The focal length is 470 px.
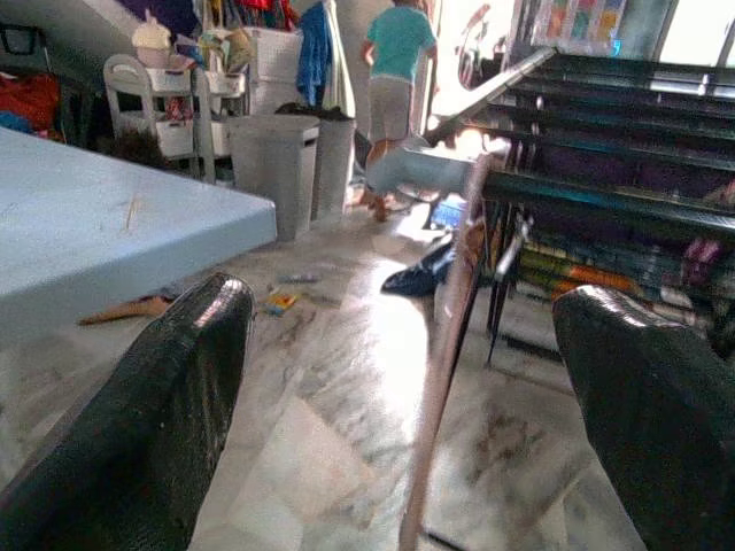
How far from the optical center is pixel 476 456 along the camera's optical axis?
1098mm

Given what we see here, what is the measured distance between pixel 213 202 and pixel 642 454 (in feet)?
1.651

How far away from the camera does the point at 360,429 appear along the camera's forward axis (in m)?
1.152

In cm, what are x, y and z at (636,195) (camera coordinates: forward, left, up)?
(27.6, -16.1, 4.4)

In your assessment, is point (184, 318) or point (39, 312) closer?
point (184, 318)

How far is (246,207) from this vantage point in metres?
0.515

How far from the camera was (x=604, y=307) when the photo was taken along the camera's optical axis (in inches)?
3.42

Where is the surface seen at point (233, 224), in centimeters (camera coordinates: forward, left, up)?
(49.1, 13.9, 4.7)

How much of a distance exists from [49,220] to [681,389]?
50.7 cm

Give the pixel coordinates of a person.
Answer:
[396,69]

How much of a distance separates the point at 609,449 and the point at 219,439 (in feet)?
0.232

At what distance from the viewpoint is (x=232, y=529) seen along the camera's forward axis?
2.953 ft

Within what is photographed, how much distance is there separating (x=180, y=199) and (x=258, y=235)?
9.4cm

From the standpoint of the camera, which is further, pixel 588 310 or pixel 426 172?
pixel 426 172

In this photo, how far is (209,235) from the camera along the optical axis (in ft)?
1.526

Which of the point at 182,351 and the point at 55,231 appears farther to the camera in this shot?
the point at 55,231

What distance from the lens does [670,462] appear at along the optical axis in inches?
2.68

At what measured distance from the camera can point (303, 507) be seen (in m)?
0.953
